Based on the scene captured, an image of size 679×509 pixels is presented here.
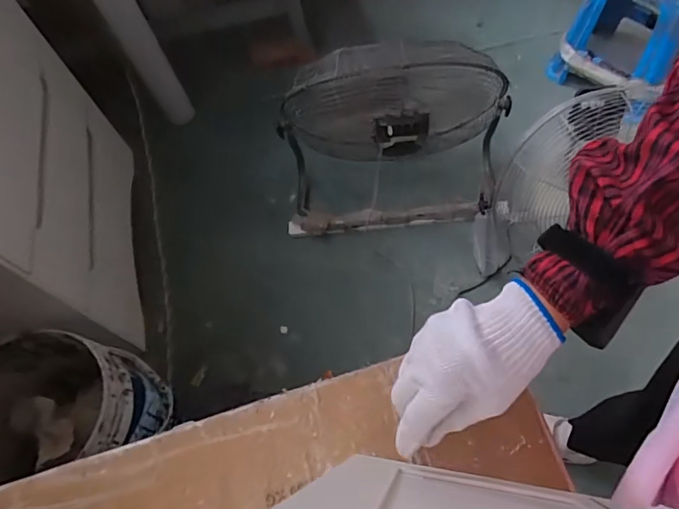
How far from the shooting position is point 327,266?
4.519 ft

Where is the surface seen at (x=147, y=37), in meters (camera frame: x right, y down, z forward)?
(-0.492, -0.567, 1.349)

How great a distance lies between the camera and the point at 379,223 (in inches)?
55.40

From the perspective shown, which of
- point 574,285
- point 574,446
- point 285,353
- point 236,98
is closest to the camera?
point 574,285

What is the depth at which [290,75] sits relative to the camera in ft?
5.722

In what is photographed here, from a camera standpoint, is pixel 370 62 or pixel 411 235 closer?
pixel 370 62

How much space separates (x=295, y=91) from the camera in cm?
104.3

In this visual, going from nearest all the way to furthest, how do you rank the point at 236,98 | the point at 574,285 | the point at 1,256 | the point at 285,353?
the point at 574,285 < the point at 1,256 < the point at 285,353 < the point at 236,98

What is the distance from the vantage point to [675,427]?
41.9 cm

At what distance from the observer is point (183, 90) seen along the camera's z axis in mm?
1583

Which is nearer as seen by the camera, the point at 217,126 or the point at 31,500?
the point at 31,500

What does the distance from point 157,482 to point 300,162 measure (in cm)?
104.4

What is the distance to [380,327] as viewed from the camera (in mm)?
1321

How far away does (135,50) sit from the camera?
1.377 metres

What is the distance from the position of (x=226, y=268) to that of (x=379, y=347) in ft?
1.484

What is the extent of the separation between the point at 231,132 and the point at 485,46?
1016 mm

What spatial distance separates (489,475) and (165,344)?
3.339 feet

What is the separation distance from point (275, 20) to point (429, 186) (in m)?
0.739

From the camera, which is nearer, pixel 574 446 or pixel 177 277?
pixel 574 446

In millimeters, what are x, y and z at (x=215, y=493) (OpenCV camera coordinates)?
(-102, 200, 435)

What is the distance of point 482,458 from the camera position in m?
0.421

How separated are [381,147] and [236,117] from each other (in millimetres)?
761

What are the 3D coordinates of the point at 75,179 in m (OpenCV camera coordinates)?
(-0.569, -0.166, 1.161)
